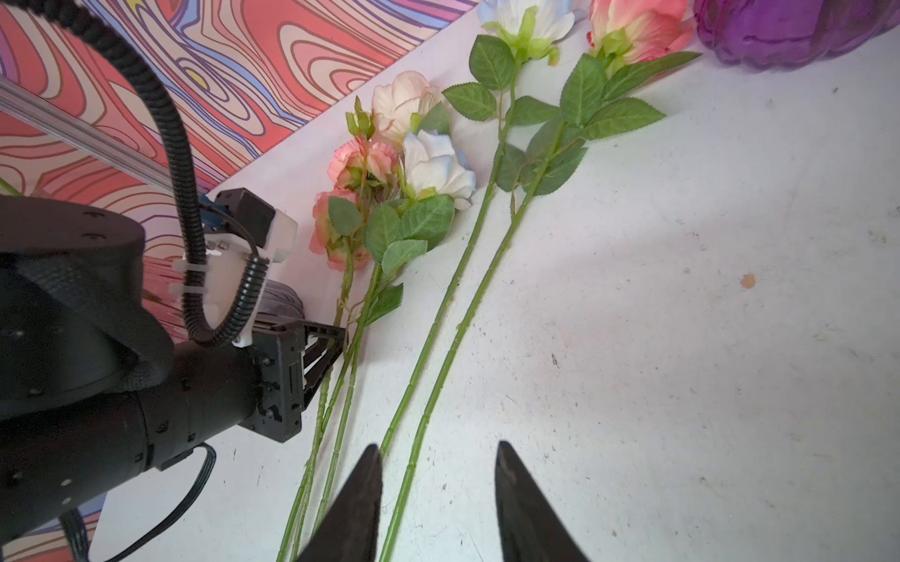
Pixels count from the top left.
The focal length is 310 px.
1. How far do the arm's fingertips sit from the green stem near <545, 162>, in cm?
22.7
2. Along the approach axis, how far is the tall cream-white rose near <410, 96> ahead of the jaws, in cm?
30.1
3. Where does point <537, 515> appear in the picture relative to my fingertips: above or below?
below
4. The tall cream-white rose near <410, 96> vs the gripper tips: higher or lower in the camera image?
higher
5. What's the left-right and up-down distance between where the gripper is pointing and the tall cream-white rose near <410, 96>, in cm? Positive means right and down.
-1.7, -10.0
